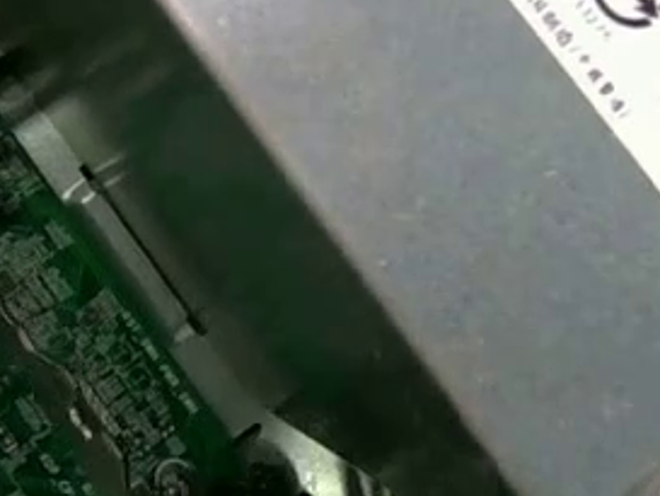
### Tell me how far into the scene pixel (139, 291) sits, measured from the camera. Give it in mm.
200 millimeters

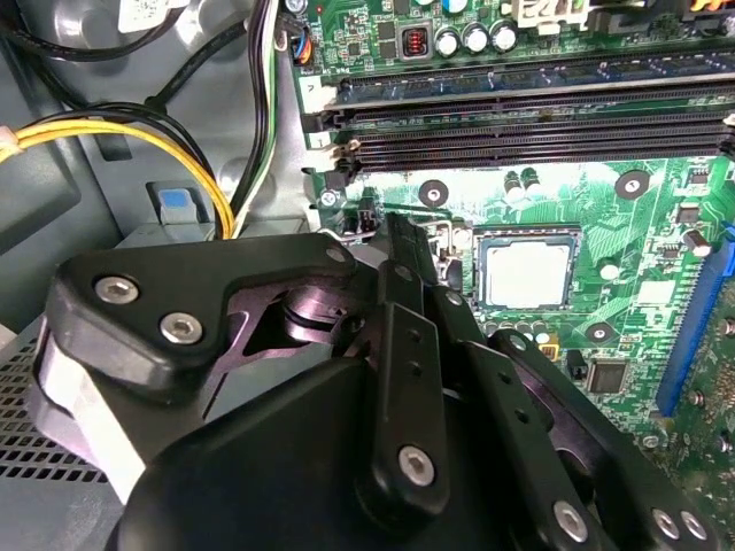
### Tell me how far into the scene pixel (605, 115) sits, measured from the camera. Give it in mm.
158 millimeters

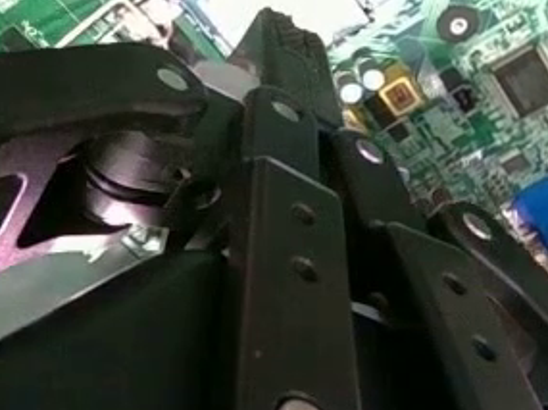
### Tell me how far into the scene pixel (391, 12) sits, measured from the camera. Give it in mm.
211 millimeters

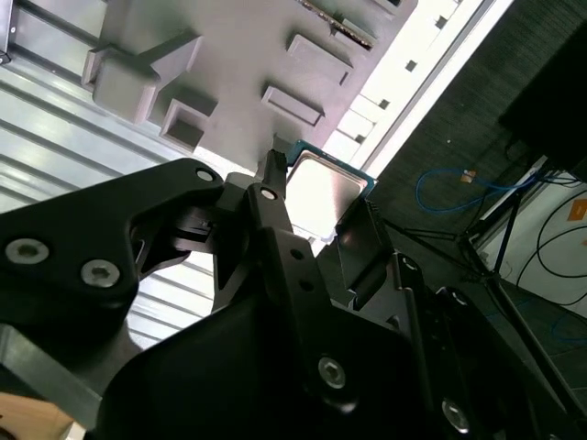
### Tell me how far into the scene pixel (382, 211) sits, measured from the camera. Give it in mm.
1438 millimeters

